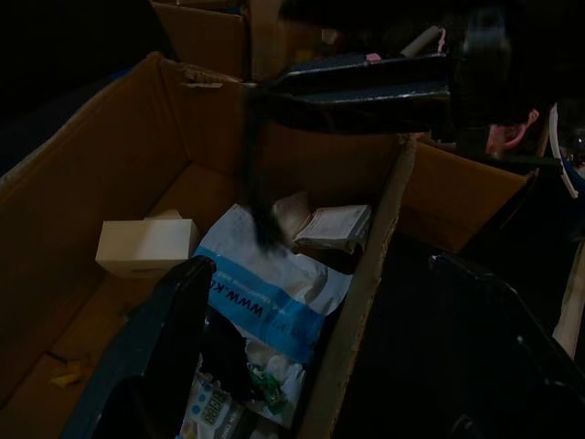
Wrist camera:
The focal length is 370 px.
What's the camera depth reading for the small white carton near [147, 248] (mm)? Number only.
353
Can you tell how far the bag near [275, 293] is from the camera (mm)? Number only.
347
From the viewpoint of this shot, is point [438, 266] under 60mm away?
No.
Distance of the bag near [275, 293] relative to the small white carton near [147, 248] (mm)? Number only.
128
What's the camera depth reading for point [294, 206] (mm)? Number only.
420
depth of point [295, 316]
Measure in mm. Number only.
338
